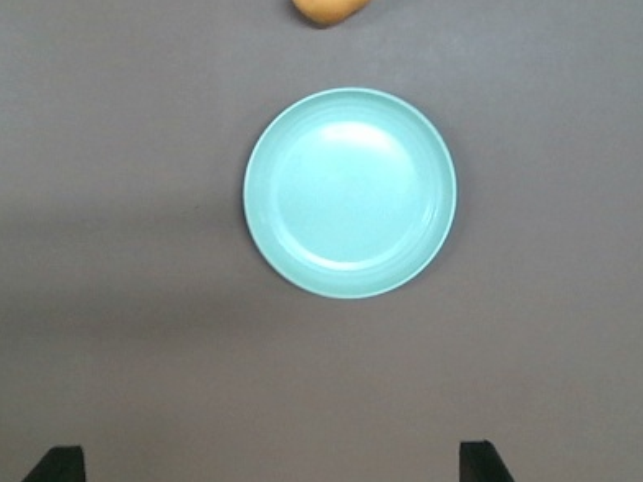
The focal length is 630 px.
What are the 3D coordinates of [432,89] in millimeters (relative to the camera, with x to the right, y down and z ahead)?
(104, -143, 592)

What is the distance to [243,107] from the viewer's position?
59.2cm

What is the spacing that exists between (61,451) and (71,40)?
0.523 meters

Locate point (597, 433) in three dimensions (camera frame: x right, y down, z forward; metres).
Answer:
(0.288, 0.200, 0.661)

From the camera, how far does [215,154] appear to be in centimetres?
60.0

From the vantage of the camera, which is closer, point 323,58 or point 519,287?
point 323,58

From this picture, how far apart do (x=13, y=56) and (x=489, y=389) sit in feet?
1.855

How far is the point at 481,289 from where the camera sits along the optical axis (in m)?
0.629

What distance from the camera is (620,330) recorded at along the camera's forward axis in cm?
64.0

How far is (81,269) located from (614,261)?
20.70 inches

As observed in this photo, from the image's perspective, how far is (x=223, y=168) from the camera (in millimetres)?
603

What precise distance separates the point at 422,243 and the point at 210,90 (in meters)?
0.246

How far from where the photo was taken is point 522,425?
2.159 ft

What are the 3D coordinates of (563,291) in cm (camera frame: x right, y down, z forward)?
(24.1, 5.0, 63.1)

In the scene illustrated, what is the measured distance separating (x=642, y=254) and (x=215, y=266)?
0.422 metres

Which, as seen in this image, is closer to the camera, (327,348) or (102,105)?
(102,105)

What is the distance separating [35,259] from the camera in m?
0.616

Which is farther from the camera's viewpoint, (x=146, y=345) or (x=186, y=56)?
(x=146, y=345)

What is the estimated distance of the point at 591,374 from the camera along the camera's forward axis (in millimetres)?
649

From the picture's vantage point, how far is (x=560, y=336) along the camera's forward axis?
640 millimetres

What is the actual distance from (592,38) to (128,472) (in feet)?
2.071
